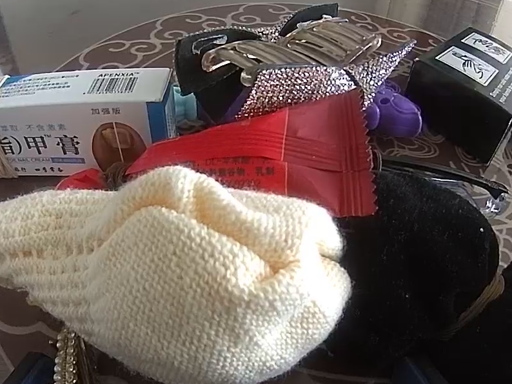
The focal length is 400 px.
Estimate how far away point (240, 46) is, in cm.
12.7
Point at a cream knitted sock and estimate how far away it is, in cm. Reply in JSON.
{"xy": [209, 286], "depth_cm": 7.1}
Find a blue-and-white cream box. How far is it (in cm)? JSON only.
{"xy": [51, 123], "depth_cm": 14.5}
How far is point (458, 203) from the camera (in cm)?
10.5
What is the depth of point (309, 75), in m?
0.119
